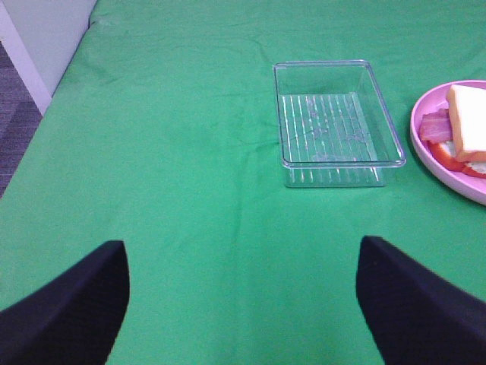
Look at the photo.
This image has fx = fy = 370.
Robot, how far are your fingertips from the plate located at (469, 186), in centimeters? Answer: The gap is 37.5 cm.
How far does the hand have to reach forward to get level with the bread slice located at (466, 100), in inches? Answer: Something like 13.8 in.
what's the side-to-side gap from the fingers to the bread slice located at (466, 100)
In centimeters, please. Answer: Roughly 27.8 cm right for the bread slice located at (466, 100).
